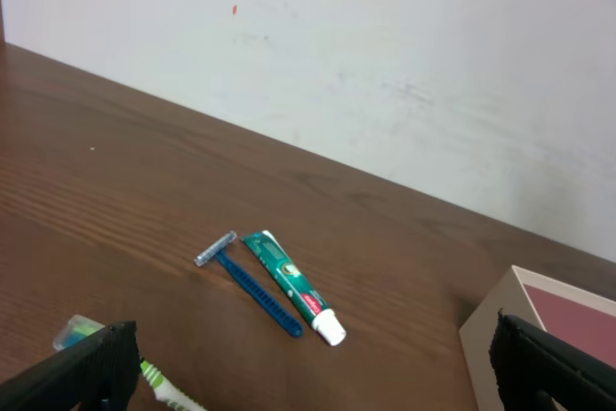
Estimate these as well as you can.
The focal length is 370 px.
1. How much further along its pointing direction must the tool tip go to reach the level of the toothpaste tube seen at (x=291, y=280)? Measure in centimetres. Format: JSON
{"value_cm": 19.8}
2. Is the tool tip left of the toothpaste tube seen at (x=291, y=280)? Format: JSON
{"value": false}
